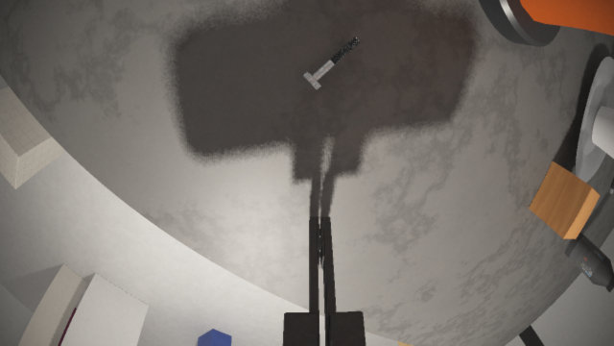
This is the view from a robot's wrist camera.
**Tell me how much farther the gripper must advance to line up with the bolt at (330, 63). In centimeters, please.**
The along-axis distance from the fingertips to the bolt at (330, 63) works out to 2.5 centimeters.

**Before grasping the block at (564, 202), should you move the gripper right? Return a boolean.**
true

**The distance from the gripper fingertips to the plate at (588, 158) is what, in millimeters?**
The distance separating the plate at (588, 158) from the fingertips is 348 millimeters.

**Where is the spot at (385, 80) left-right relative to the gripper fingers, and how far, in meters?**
Measured left/right from the fingertips, the spot at (385, 80) sits 0.033 meters right.

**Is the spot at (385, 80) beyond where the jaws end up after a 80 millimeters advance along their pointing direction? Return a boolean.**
false

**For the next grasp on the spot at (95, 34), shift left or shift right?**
Aligning the TCP with the spot at (95, 34) requires a shift to the left.

